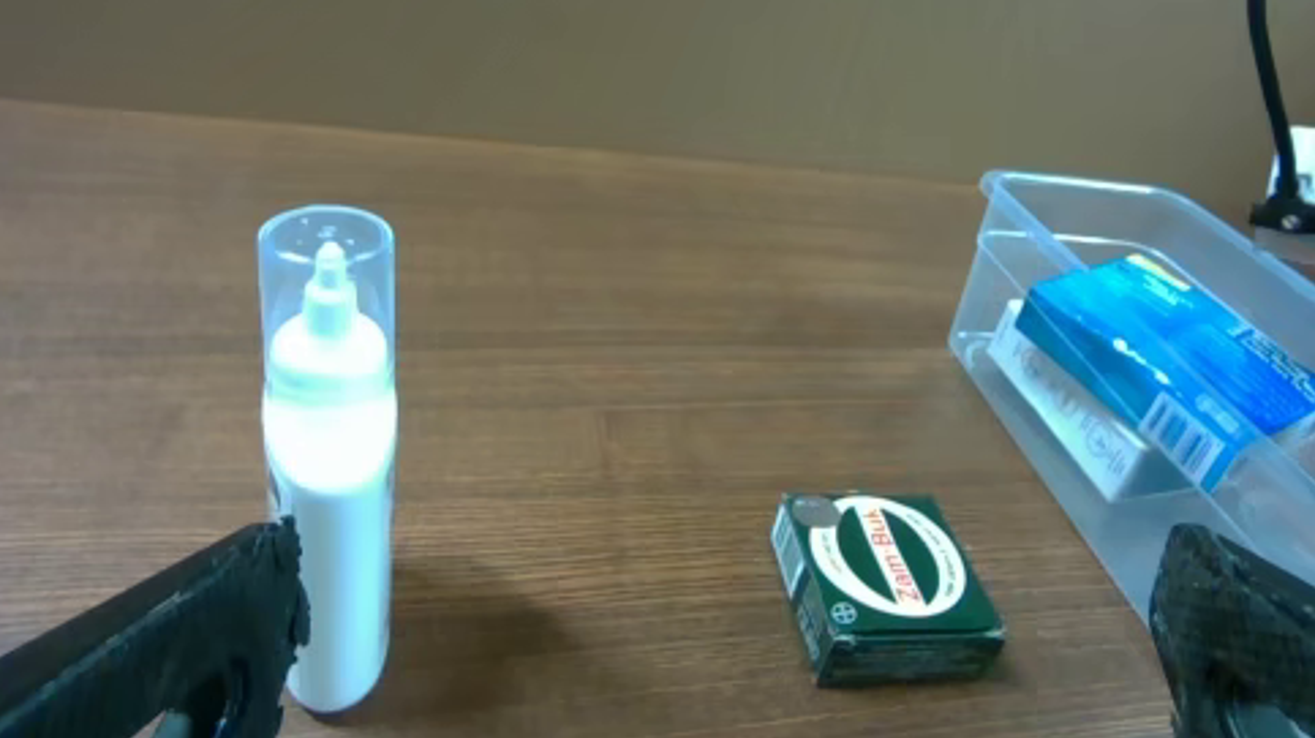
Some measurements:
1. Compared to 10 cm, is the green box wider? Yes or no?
No.
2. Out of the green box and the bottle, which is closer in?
The bottle.
